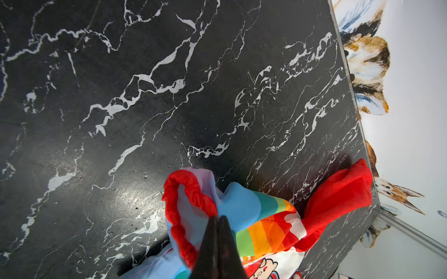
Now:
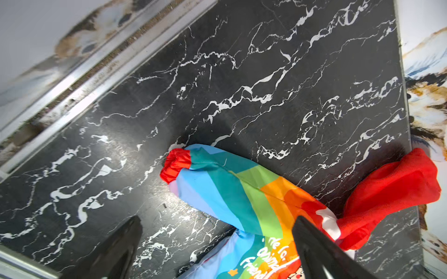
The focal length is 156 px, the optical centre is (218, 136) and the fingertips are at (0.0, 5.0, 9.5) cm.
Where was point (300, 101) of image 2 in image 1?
[224, 80]
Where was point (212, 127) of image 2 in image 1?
[109, 141]
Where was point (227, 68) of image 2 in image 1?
[99, 52]
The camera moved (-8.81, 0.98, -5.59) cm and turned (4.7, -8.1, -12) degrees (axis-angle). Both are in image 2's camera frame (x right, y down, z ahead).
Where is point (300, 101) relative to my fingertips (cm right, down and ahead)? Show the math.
Same point in image 1: (224, 80)
Lens distortion: small
Corrected for the turn = (224, 80) rotated by (-4.7, 8.1, 12) degrees = (256, 98)
Shift in x = 256 − 300 = -44 px
Pixels from centre = 256 − 218 = 38 px
Depth = (focal length × move right − pixels from centre × move ahead) ÷ shift = (156 × (-8.81) − 38 × (-5.59)) ÷ (-44) = (-1374.36 − (-212.42)) ÷ (-44) = -1161.94 ÷ (-44) = 26.4 cm
Right of the camera ≈ 13.8 cm
Down from the camera ≈ -5.6 cm
Offset = (right, down, depth) − fingertips = (13.8, -5.6, 26.4) − (0.0, 5.0, 9.5) = (13.8, -10.6, 16.9) cm
Between the fingers? no
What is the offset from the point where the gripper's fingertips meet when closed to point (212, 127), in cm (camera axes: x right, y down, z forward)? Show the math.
Same point in image 1: (109, 141)
Lens distortion: small
Corrected for the turn = (109, 141) rotated by (-4.7, 8.1, 12) degrees = (139, 134)
Shift in x = 139 − 212 = -73 px
Pixels from centre = 139 − 218 = -79 px
Depth = (focal length × move right − pixels from centre × move ahead) ÷ shift = (156 × (-8.81) − (-79) × (-5.59)) ÷ (-73) = (-1374.36 − 441.61) ÷ (-73) = -1815.97 ÷ (-73) = 24.9 cm
Right of the camera = (x − centre x) × depth ÷ focal length = (212 − 218) × 24.9 ÷ 156 = -1.0 cm
Down from the camera = (y − centre y) × depth ÷ focal length = (127 − 136) × 24.9 ÷ 156 = -1.4 cm
Offset = (right, down, depth) − fingertips = (-1.0, -1.4, 24.9) − (0.0, 5.0, 9.5) = (-1.0, -6.4, 15.4) cm
Between the fingers? no
